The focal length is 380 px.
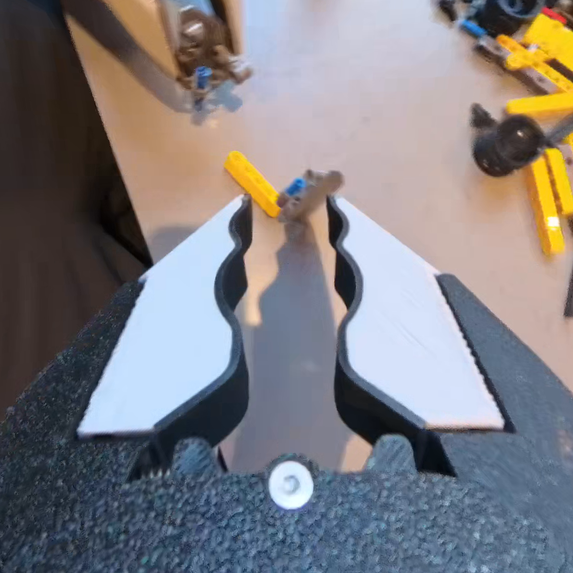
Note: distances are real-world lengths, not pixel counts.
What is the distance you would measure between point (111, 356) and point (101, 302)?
0.726 feet

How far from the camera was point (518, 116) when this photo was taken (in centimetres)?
19.6

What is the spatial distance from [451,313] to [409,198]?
0.454 feet

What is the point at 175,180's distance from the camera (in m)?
0.194

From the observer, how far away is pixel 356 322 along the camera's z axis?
0.084 meters

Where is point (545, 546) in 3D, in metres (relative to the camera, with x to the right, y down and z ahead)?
(0.031, 0.031, 0.050)

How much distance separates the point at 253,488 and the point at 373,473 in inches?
0.69

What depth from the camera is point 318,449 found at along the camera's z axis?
19.8 centimetres

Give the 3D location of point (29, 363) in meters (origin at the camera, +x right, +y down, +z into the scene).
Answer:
(-0.164, 0.046, 0.259)

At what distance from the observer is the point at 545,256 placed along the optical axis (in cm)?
21.6

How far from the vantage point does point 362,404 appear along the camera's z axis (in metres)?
0.074

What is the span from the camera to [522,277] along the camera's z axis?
21.4 centimetres

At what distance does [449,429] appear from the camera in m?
0.066

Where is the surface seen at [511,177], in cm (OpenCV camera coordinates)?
(13.2, -6.5, 21.5)

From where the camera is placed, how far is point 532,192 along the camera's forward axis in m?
0.214
